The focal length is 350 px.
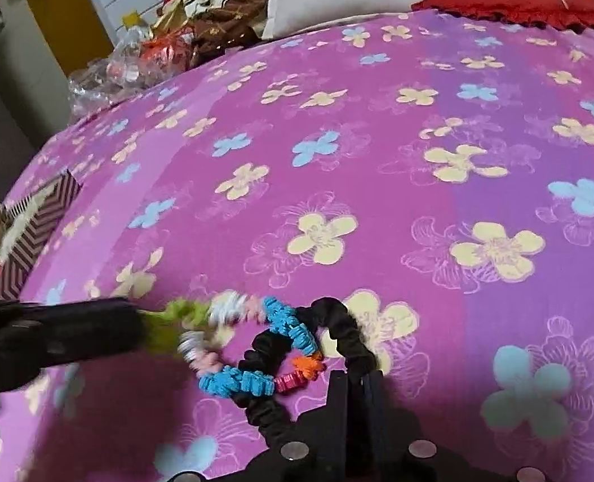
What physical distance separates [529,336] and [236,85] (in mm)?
445

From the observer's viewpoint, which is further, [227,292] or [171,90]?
[171,90]

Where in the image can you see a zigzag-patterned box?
(40, 221)

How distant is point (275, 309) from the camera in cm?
15.1

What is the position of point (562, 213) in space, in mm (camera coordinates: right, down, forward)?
(138, -20, 144)

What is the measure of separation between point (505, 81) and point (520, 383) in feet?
0.926

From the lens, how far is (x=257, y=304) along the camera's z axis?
0.548 ft

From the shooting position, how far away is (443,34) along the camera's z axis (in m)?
0.398

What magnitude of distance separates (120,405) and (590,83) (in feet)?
1.532

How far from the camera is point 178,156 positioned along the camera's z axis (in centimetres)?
33.8

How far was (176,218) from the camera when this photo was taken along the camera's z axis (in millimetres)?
255

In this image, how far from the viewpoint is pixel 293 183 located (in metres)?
0.230

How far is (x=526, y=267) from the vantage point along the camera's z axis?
132 mm

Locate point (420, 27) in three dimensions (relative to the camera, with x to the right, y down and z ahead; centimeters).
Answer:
(17.0, -33.6, 43.4)

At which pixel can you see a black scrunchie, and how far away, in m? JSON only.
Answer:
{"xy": [268, 417], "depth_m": 0.120}

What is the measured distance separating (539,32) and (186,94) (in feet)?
1.834

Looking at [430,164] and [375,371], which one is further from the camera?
[430,164]

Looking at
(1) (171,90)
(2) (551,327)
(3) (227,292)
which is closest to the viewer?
(2) (551,327)

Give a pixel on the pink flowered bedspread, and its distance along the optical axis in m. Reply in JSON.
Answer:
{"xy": [457, 119], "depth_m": 0.229}

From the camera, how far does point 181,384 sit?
0.499ft
